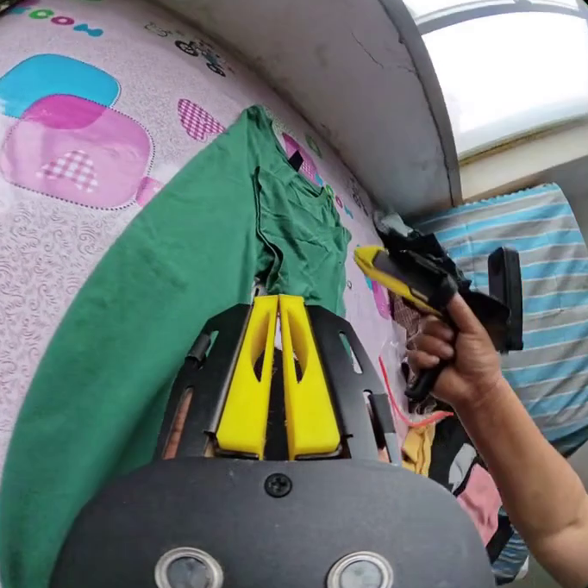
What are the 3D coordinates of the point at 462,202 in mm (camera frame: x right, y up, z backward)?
(834, 448, -986)

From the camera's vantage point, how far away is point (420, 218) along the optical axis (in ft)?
3.584

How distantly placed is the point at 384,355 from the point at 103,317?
1.715ft

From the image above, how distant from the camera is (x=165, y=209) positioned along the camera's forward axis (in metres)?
0.165

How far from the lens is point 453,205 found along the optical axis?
1.008 metres

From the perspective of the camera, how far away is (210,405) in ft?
0.217

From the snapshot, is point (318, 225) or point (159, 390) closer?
point (159, 390)

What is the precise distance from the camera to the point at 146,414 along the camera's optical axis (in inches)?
4.37

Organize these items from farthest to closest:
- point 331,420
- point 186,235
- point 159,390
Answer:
point 186,235 → point 159,390 → point 331,420

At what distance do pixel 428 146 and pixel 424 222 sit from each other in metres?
0.430

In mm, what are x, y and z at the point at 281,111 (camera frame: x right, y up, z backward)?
(-20, 433, -483)

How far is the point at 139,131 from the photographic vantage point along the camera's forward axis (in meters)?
0.162

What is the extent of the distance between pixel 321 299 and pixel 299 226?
4.17 inches

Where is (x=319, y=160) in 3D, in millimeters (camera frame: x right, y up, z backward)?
(70, 337, -564)

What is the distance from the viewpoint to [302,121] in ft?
1.941

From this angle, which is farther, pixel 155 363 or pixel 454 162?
pixel 454 162

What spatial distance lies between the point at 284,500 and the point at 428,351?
0.714 ft

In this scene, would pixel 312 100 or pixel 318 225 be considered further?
pixel 312 100

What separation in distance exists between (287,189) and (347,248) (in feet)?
0.615

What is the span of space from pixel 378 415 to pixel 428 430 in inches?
27.12

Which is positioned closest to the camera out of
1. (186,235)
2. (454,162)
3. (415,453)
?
(186,235)

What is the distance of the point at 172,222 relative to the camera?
167mm

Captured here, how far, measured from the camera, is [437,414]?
524mm
